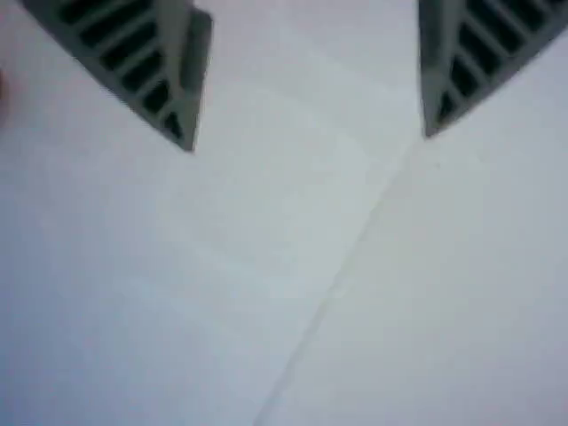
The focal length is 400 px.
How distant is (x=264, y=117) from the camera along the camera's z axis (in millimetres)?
250

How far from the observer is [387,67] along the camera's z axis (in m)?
0.249

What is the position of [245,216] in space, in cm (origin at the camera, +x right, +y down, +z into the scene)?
(-1.9, 0.5, 25.7)

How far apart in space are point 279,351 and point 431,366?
0.338ft

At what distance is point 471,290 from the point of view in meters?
0.267

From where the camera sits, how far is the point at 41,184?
252mm

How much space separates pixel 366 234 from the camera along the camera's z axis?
261 mm

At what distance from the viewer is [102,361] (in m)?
0.266

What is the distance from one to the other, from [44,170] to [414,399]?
0.283 metres

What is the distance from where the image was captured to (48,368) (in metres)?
0.266

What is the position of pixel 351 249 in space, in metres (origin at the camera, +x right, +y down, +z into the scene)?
(0.050, 0.027, 0.262)

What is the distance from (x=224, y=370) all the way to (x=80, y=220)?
0.135 meters

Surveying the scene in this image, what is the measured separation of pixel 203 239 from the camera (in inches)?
10.18

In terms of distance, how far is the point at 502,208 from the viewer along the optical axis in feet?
0.856

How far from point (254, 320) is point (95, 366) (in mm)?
109

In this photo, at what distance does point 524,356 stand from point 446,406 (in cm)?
6.2

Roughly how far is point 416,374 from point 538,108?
18.9 cm

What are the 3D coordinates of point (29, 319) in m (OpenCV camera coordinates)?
(-0.158, 0.072, 0.262)
